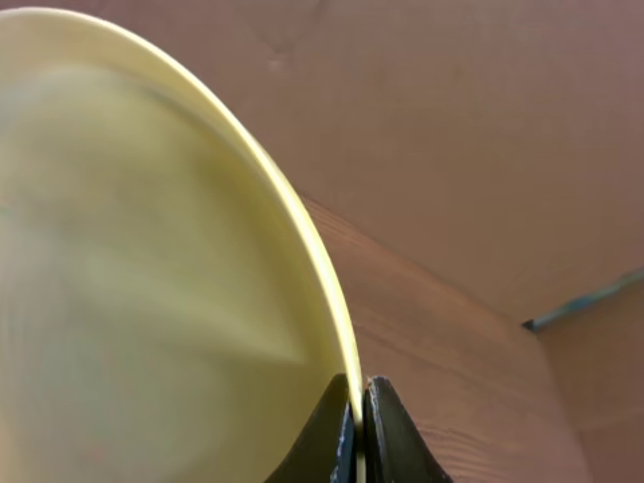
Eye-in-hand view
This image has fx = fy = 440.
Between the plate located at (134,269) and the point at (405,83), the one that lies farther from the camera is the point at (405,83).
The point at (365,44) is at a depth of 433 mm.
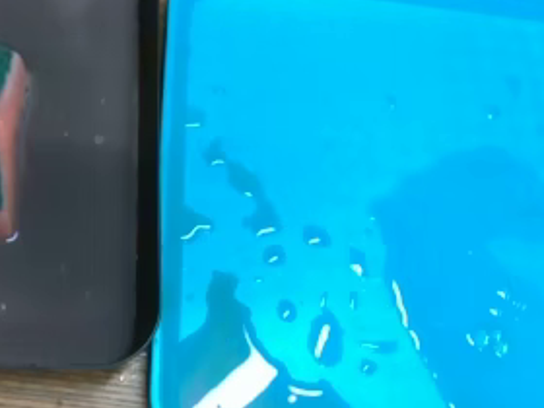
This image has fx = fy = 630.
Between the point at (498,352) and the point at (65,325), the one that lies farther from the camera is the point at (498,352).
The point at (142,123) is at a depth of 323 mm.
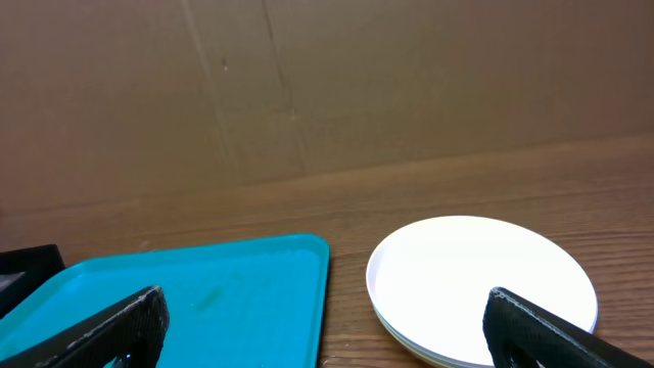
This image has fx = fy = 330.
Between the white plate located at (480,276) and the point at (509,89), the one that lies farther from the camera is the point at (509,89).
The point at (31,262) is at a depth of 499 mm.
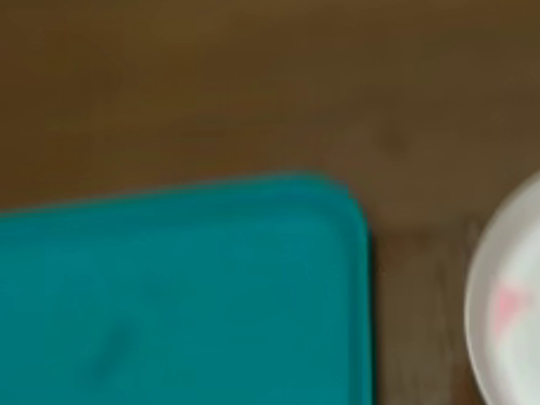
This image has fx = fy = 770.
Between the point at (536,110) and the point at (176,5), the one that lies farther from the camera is the point at (176,5).
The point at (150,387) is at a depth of 393 mm.
